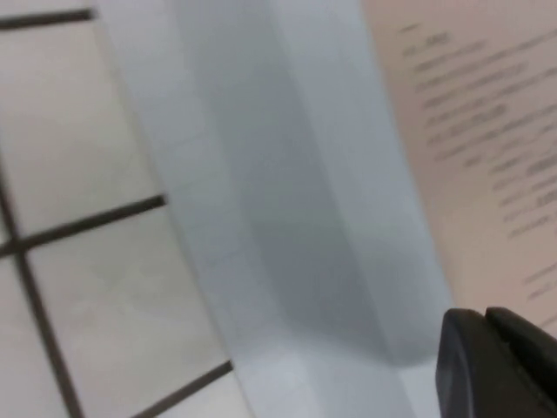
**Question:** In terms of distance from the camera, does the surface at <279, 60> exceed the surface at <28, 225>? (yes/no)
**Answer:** Yes.

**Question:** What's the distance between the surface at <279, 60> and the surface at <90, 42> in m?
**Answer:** ~0.056 m.

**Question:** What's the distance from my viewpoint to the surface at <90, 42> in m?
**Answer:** ~0.136 m.

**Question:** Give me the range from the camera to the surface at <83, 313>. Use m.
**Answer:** ~0.129 m.

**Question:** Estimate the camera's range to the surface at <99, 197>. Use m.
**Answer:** ~0.134 m.

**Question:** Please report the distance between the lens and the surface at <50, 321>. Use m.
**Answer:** ~0.125 m.

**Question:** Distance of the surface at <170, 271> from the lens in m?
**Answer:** ~0.141 m.

